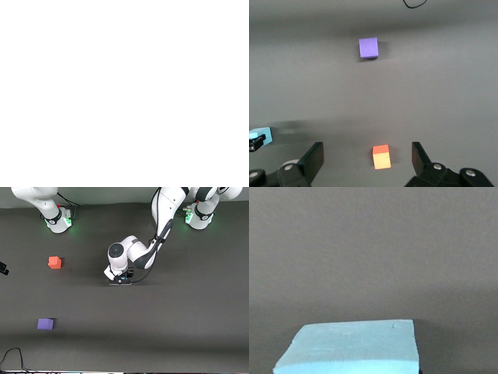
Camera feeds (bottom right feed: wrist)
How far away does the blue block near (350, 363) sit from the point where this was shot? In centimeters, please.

12.7 cm or so.

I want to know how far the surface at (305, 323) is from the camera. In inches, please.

It's roughly 7.5 in from the lens.

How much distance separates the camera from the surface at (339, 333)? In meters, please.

0.155 m.

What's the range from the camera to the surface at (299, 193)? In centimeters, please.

The depth is 18.0 cm.

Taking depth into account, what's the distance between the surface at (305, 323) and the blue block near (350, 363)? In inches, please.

About 2.8 in.

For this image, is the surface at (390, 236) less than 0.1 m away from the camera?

No.

